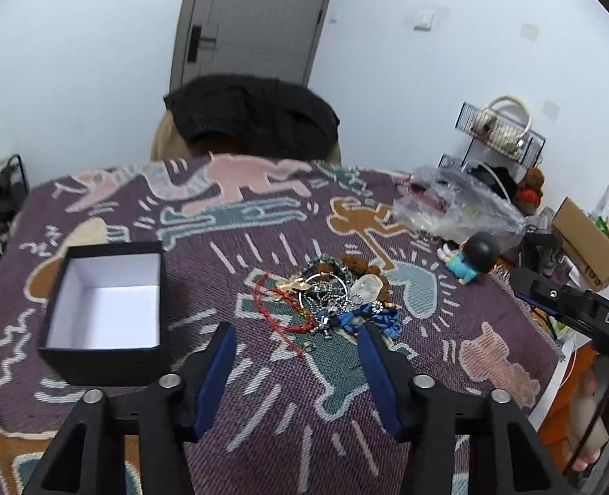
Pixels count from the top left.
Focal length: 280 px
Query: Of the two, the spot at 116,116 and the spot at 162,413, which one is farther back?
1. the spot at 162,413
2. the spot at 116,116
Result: 2. the spot at 116,116
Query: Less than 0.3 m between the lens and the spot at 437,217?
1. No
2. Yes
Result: 1. No
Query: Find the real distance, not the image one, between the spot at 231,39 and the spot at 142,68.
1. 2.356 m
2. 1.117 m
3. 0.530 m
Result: 3. 0.530 m
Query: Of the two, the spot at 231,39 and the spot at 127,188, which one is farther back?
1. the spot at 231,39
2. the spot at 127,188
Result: 1. the spot at 231,39
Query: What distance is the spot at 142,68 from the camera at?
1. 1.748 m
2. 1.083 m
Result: 2. 1.083 m
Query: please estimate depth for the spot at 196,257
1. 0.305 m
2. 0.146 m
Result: 1. 0.305 m
